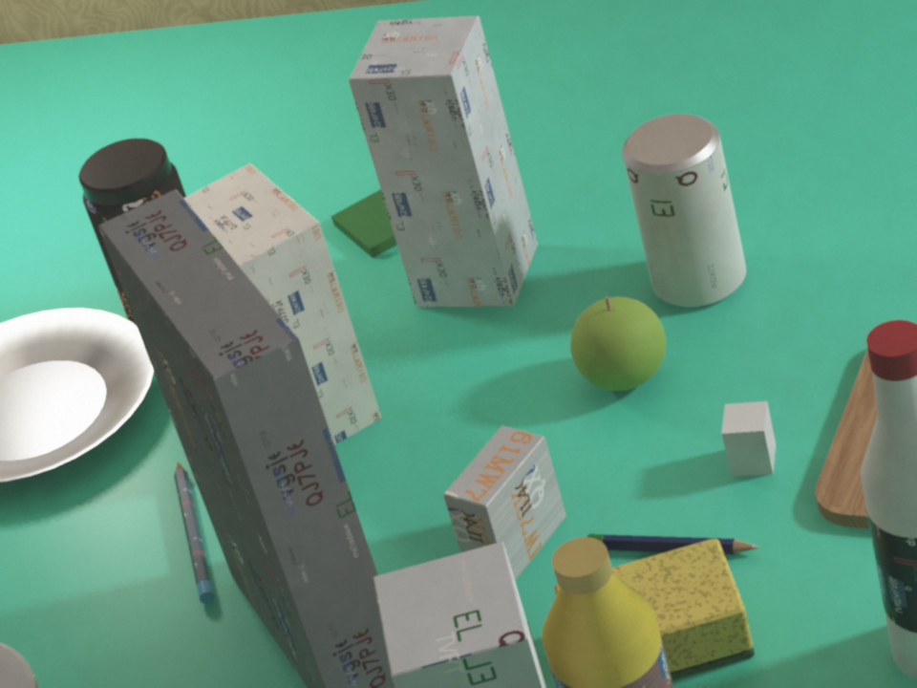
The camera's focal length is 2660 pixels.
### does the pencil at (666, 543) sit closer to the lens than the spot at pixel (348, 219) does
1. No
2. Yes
2. Yes

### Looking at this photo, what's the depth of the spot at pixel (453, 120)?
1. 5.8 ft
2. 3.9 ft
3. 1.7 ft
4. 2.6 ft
1. 5.8 ft

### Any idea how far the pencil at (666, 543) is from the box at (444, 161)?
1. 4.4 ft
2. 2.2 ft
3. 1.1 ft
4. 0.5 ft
3. 1.1 ft

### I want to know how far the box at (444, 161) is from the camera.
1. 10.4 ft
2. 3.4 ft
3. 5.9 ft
3. 5.9 ft

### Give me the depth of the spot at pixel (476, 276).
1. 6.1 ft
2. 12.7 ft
1. 6.1 ft

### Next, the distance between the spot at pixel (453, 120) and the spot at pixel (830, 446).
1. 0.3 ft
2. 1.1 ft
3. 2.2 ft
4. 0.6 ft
2. 1.1 ft

